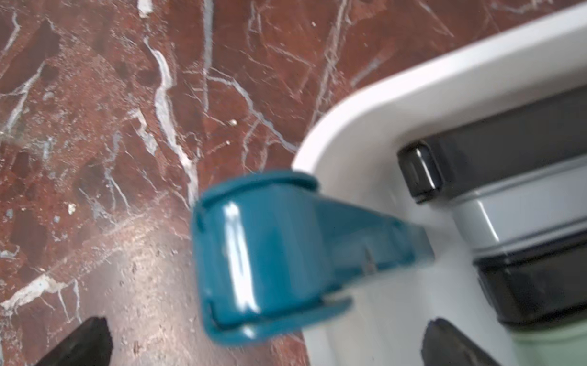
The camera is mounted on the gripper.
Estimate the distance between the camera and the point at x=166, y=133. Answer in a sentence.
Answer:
Measured from the camera, the point at x=166, y=133 is 8.1 inches away.
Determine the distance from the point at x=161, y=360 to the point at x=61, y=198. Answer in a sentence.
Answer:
The 3D distance between the point at x=161, y=360 and the point at x=61, y=198 comes to 4.6 inches.
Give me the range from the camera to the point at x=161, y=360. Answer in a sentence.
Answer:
Along the camera's viewing axis, the point at x=161, y=360 is 7.2 inches out.
